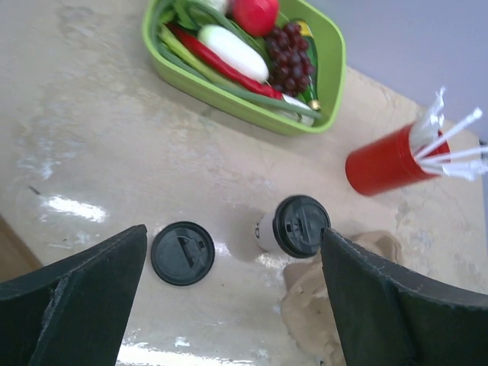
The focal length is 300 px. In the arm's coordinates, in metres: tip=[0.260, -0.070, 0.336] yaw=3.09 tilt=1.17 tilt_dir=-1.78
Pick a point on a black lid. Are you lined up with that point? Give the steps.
Black lid: at (181, 249)
Going straight down, the gripper lands at: (161, 262)
Error right in the image ≈ 0.027 m
Error up in the image ≈ 0.018 m
Image right, in the arm's axes = (cos(yaw), sin(yaw)) = (cos(3.09), sin(3.09)) = (-0.999, 0.052)
Image up, in the arm's axes = (-sin(yaw), cos(yaw)) = (-0.052, -0.999)
Move = error right × image right + error up × image up = 0.027 × (-0.999, 0.052) + 0.018 × (-0.052, -0.999) = (-0.028, -0.017) m
Goal = tip + move = (0.260, -0.070) + (-0.028, -0.017) = (0.232, -0.087) m
Distance to move = √((-0.028)² + (-0.017)²) = 0.033 m
Lined up (within 0.02 m)? 0.033 ≥ 0.02, so no
